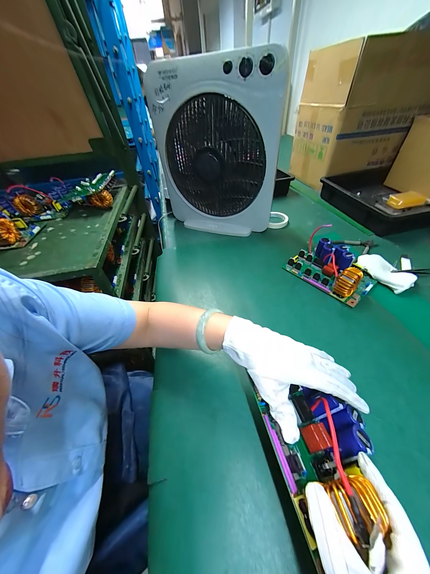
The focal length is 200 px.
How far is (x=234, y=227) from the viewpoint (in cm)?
71.1

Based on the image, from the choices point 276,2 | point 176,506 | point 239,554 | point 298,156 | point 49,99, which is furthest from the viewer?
point 276,2

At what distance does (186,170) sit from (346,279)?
0.552 meters

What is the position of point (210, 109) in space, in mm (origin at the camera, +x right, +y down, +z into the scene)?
(-12, -454, 510)

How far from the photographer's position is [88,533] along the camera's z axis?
220 millimetres

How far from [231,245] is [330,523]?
0.618 meters

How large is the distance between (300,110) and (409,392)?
1.099m

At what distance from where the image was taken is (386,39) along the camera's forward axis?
1.996 feet

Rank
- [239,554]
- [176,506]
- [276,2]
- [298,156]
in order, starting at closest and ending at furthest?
1. [239,554]
2. [176,506]
3. [298,156]
4. [276,2]

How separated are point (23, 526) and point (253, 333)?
0.916 feet

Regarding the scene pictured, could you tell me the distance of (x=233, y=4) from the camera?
1.198 metres

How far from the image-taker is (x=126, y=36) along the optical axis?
93.4 cm

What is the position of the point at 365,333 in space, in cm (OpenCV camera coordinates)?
(30.5, 9.4, 40.2)

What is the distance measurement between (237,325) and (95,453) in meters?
0.265

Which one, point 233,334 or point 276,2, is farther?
point 276,2

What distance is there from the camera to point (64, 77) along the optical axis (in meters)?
0.549

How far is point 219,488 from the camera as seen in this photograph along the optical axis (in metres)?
0.266

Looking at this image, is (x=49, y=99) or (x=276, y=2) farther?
(x=276, y=2)

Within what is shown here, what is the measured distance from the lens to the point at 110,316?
0.975ft

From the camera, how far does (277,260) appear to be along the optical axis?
0.606 metres

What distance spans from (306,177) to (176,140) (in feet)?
2.291

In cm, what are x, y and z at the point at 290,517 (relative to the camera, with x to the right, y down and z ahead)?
(9.2, 27.9, 24.1)
